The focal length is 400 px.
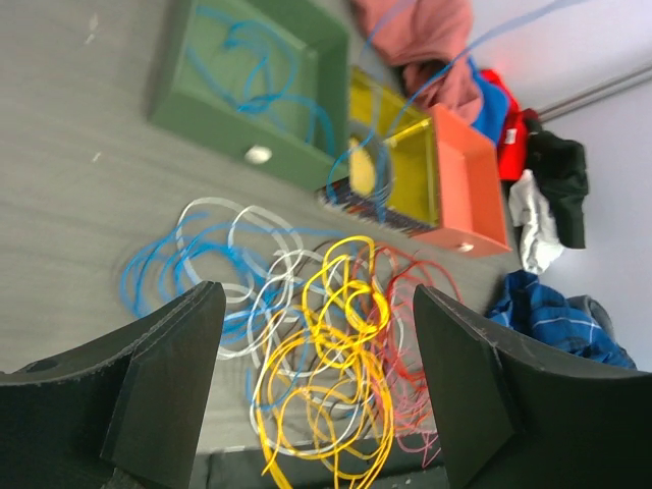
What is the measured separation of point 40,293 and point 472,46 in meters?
0.831

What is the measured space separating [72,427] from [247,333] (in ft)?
1.001

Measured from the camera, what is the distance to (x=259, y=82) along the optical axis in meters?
0.435

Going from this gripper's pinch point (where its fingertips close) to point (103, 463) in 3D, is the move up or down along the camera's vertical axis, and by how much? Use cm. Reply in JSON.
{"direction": "down", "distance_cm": 2.0}

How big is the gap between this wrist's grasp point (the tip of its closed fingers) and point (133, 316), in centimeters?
21.2

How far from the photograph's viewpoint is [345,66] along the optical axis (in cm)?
46.2

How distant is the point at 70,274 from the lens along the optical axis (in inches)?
11.02

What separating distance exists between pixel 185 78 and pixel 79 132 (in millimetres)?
114

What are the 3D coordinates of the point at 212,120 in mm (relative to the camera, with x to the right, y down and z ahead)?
(-94, -104, 329)

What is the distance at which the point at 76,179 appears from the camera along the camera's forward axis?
295mm

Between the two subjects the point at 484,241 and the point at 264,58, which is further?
the point at 484,241

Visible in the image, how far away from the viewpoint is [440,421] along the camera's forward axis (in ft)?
0.398

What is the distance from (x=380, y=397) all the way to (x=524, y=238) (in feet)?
1.732

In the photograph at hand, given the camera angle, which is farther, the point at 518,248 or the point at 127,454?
the point at 518,248

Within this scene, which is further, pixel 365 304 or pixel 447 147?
pixel 447 147

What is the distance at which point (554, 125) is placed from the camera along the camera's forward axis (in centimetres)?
94.4

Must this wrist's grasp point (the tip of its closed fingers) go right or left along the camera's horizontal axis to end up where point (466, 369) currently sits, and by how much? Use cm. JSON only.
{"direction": "right", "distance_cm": 3.7}

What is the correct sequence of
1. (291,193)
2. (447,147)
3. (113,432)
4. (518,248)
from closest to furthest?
(113,432) < (291,193) < (447,147) < (518,248)

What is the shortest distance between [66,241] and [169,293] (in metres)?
0.082

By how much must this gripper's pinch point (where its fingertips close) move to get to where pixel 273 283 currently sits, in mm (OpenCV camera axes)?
(-49, 18, 241)

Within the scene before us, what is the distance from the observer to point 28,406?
0.167ft

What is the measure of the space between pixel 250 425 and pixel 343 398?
11.3 centimetres

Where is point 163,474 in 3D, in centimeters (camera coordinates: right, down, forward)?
(-3.9, 5.4, 9.4)

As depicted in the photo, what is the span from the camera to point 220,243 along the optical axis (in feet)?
1.192

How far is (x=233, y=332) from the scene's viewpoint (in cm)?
35.2

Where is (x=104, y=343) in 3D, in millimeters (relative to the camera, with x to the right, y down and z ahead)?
(-49, 22, 88)

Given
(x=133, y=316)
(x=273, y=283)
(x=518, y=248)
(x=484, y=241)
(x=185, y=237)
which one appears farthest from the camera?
(x=518, y=248)
